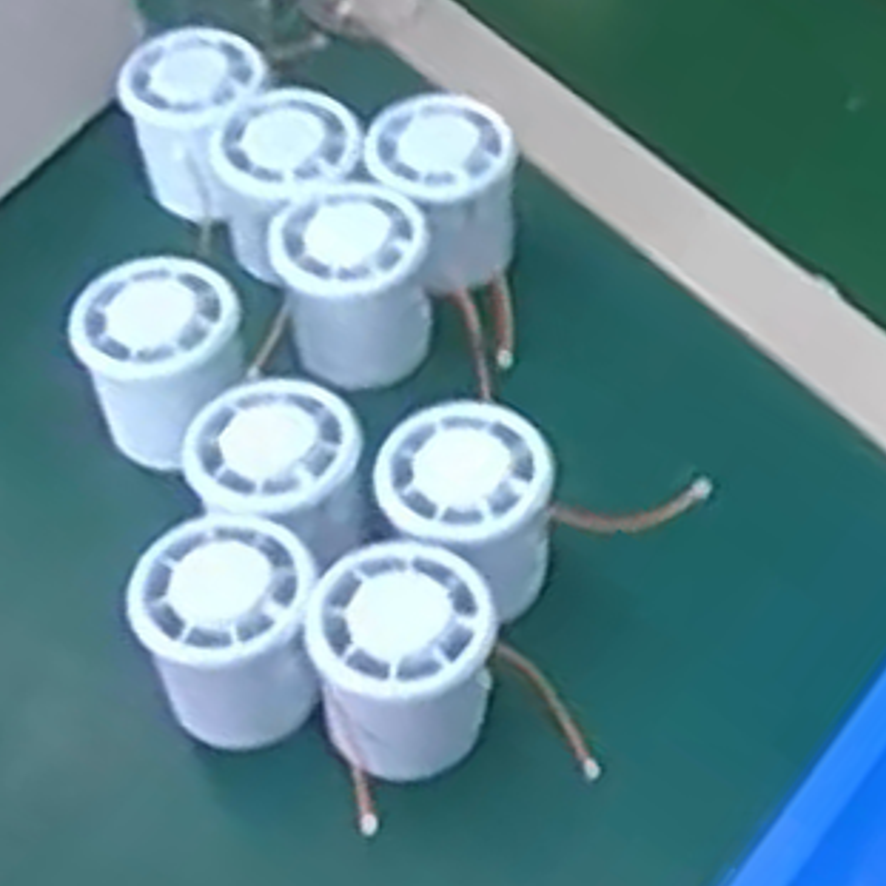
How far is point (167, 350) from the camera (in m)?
0.657
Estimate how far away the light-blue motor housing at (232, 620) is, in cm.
61.1
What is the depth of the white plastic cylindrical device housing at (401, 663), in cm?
60.1
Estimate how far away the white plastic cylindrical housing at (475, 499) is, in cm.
63.5
